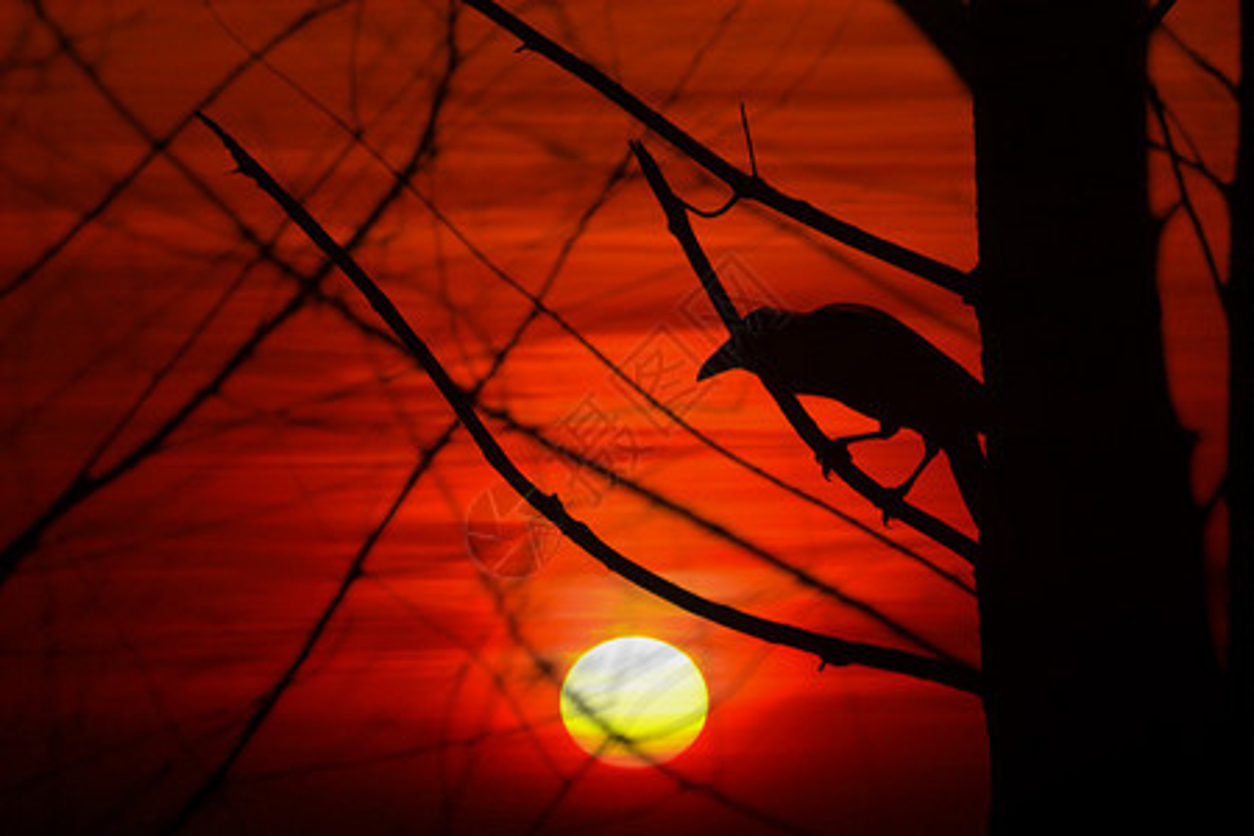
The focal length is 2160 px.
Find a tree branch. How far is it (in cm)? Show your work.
Pixel: (558, 511)
Edge pixels: (202, 115), (976, 689)
Size in pixels = sqrt((976 - 202)**2 + (689 - 115)**2) = 964 px
Actual size ~ 110.3 cm
Depth = focal length * actual size / size in pixels = 2160 * 110.3 / 964 = 247.1 cm
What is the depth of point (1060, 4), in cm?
252.9
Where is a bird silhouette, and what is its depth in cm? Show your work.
Pixel: (868, 383)
Edge pixels: (745, 321), (979, 436)
Size in pixels = sqrt((979 - 745)**2 + (436 - 321)**2) = 261 px
Actual size ~ 34.1 cm
Depth = focal length * actual size / size in pixels = 2160 * 34.1 / 261 = 282.2 cm
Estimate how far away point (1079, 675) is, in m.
2.45
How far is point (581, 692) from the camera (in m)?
3.51
